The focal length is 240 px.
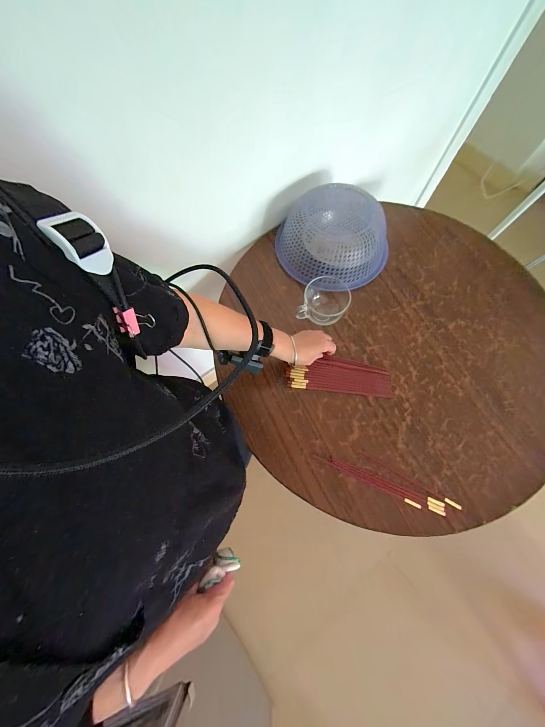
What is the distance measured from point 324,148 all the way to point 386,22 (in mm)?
365

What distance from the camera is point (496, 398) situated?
55.3 centimetres

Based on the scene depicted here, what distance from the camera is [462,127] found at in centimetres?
91.7

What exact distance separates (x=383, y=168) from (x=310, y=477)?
1.10m

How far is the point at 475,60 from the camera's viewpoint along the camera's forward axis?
2.223ft

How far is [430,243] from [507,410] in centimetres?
47.2

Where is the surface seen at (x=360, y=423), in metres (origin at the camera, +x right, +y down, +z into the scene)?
(0.196, 0.133, 0.537)

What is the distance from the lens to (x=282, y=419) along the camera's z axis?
0.55m

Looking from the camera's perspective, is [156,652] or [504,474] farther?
[504,474]

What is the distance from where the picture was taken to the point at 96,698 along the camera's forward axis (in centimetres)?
25.4

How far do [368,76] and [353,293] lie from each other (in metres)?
0.47

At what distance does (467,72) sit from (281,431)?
114.2cm

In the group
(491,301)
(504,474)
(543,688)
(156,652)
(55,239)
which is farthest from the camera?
(543,688)

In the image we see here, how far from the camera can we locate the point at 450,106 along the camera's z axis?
30.93 inches

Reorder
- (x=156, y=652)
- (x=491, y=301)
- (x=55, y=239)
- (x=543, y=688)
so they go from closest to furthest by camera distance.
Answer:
(x=55, y=239), (x=156, y=652), (x=491, y=301), (x=543, y=688)

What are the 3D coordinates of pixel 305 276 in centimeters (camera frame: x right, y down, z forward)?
(8.8, -23.1, 64.0)

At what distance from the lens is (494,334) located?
1.969 ft

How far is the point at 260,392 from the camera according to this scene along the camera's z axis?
0.56m

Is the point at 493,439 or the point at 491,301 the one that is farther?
the point at 491,301

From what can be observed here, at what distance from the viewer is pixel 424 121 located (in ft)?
2.55

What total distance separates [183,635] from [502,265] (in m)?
1.03

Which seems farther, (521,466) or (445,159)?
(445,159)

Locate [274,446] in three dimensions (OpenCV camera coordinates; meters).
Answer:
(0.005, 0.183, 0.528)
